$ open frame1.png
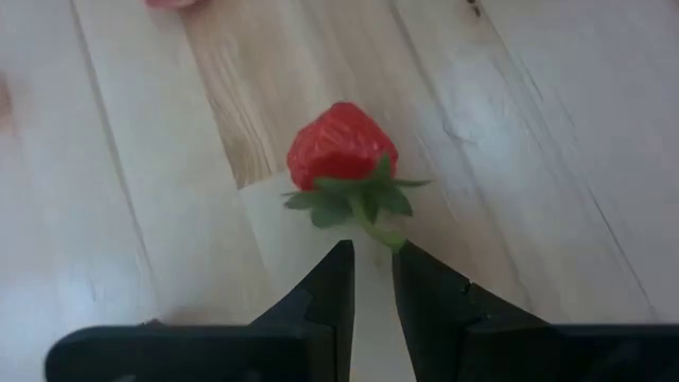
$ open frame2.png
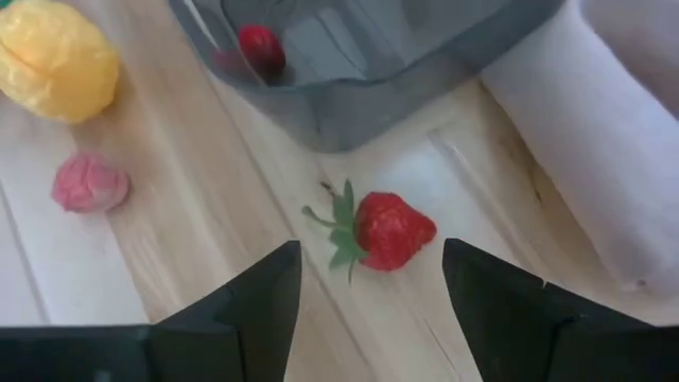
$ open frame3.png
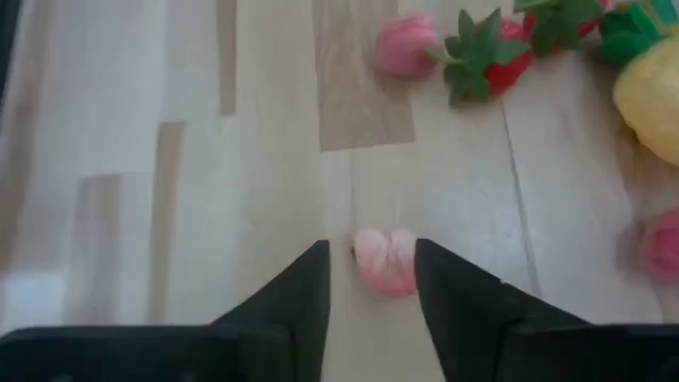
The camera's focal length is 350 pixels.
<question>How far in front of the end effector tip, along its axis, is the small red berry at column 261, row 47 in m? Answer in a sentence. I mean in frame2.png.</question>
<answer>The forward distance from the fingertips along the gripper's pointing direction to the small red berry at column 261, row 47 is 0.074m.</answer>
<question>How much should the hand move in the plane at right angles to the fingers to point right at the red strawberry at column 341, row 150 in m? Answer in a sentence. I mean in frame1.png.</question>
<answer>The end effector points straight at the red strawberry at column 341, row 150 after shifting 0.010m to the left and 0.033m up.</answer>
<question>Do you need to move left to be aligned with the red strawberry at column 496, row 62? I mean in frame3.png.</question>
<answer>No.</answer>
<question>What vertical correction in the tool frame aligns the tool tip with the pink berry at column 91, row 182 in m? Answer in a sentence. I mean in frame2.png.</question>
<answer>To bring the jaws onto the pink berry at column 91, row 182 vertically in the wrist view, the gripper should travel 0.007m up.</answer>
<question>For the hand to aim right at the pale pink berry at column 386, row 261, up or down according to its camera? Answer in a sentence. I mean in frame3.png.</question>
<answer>To be aimed dead at the pale pink berry at column 386, row 261, I should move in my camera view down.</answer>
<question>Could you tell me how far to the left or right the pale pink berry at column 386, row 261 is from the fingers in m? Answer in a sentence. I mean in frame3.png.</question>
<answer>The arm's lateral step to align the jaws with the pale pink berry at column 386, row 261 is 0.007m to the right.</answer>
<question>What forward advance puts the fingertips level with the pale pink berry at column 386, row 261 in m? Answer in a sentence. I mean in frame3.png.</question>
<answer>Moving straight along its axis, the tool tip reaches the level of the pale pink berry at column 386, row 261 after 0.021m.</answer>
